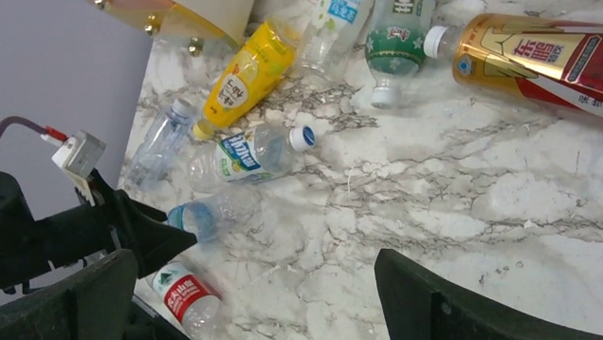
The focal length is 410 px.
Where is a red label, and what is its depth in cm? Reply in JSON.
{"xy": [187, 291], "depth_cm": 58.9}
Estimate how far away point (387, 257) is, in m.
0.137
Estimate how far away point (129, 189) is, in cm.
82.4
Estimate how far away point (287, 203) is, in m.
0.554
